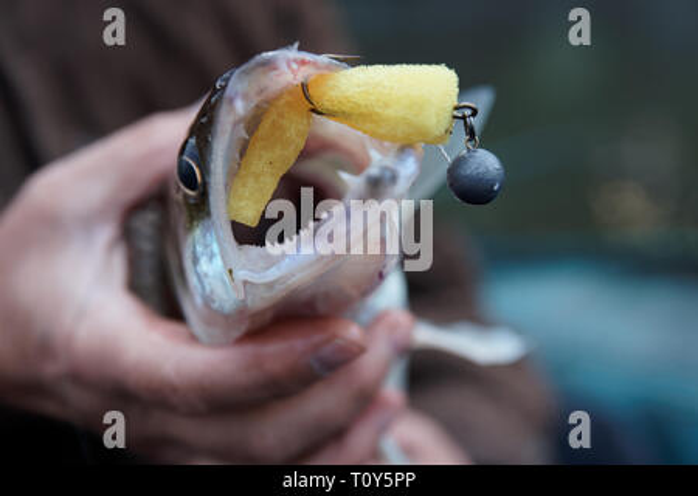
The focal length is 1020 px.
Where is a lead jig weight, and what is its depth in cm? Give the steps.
Position in the image: (473, 165)
Edges: (464, 103), (480, 203)
Apparent size = √((480 − 464)² + (203 − 103)²) = 101 px
Real size ≈ 2.4 cm
Distance from the camera = focal length × real size ÷ apparent size = 1020 × 2.4 ÷ 101 = 24.2 cm
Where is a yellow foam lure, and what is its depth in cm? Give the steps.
Position in the image: (349, 106)
Edges: (233, 182), (455, 73)
Apparent size = √((455 − 233)² + (182 − 73)²) = 247 px
Real size ≈ 6.0 cm
Distance from the camera = focal length × real size ÷ apparent size = 1020 × 6.0 ÷ 247 = 24.8 cm
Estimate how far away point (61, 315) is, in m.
0.356
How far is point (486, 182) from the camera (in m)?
0.239
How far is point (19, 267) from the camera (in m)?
0.366
